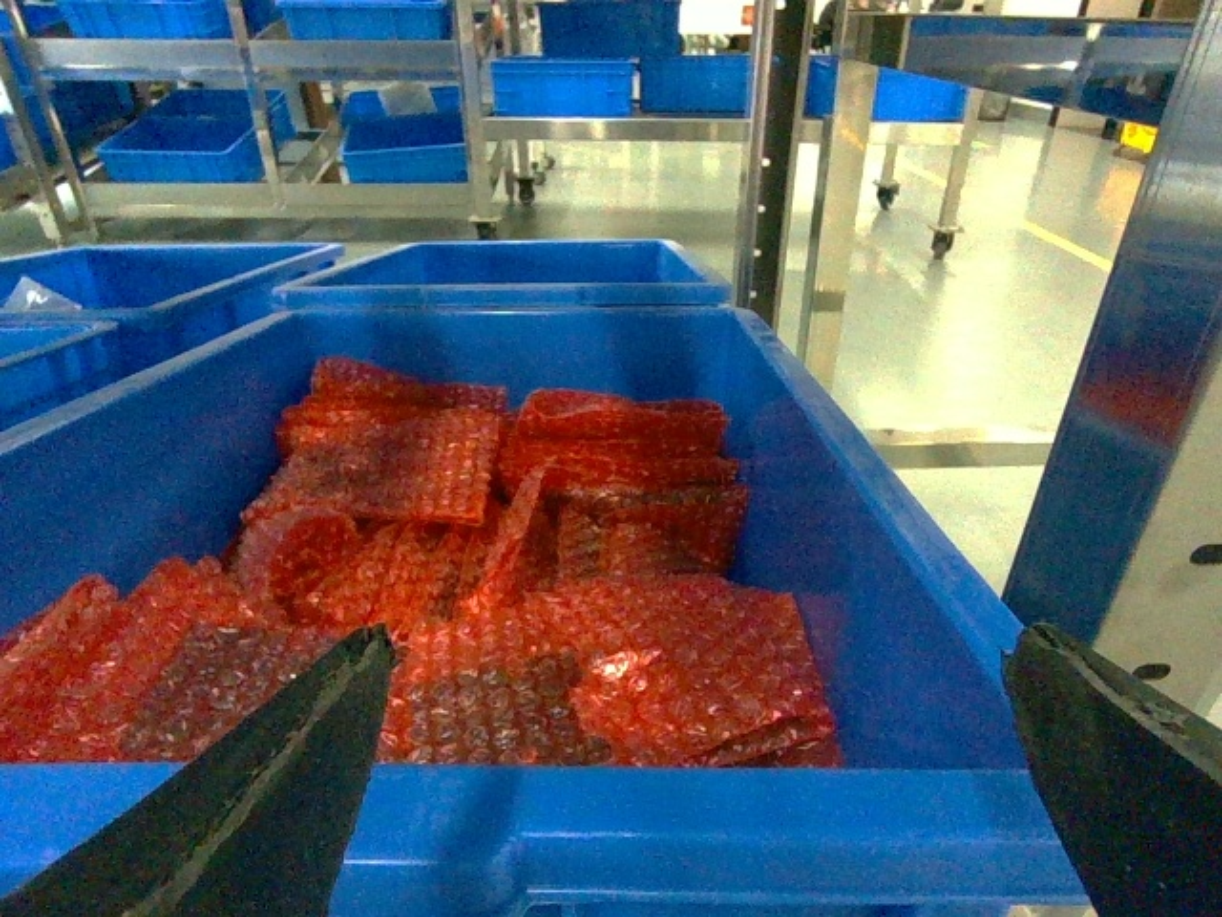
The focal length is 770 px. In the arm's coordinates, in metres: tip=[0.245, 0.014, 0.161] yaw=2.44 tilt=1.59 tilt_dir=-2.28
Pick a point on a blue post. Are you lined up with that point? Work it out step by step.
Blue post: at (1127, 383)
Where the gripper would land if it went straight down: (676, 875)
Gap right in the image ≈ 0.136 m
Gap up in the image ≈ 0.133 m
Image right, in the arm's axes = (cos(yaw), sin(yaw)) = (cos(2.44), sin(2.44)) = (-0.764, 0.645)
Image up, in the arm's axes = (-sin(yaw), cos(yaw)) = (-0.645, -0.764)
Move = gap right · image right + gap up · image up = 0.136 · (-0.764, 0.645) + 0.133 · (-0.645, -0.764) = (-0.190, -0.014) m
New position = tip + move = (0.245, 0.014) + (-0.190, -0.014) = (0.055, 0.000) m
Distance to move = √((-0.190)² + (-0.014)²) = 0.191 m
Lined up (within 0.02 m)? 0.191 ≥ 0.02, so no
